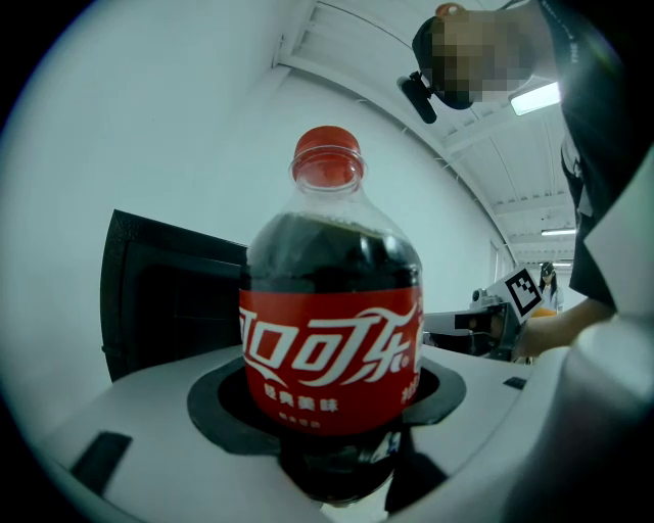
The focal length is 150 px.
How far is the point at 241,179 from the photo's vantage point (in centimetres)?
75.6

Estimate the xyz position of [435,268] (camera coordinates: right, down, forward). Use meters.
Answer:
(1.121, 0.068, 1.426)

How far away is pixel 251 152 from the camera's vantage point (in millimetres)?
774

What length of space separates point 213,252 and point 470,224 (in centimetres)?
297.8

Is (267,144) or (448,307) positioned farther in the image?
(448,307)

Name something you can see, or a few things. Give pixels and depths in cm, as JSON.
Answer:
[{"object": "dark cola bottle", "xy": [330, 337], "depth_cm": 5.1}]

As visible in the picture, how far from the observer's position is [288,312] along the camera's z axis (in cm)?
5.4

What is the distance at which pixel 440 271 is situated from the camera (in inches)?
57.82

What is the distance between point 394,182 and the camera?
123.4 cm

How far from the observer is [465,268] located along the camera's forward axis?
174.3cm

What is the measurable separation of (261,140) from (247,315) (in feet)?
3.792

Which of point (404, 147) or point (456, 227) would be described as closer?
point (404, 147)

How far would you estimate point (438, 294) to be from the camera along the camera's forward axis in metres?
1.449

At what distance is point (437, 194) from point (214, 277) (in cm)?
212.2

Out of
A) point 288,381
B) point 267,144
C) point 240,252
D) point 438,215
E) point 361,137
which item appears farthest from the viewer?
point 438,215

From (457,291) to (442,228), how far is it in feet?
2.816

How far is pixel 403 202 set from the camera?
4.129 feet

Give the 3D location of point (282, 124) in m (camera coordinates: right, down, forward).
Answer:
(-0.324, -0.971, 0.849)
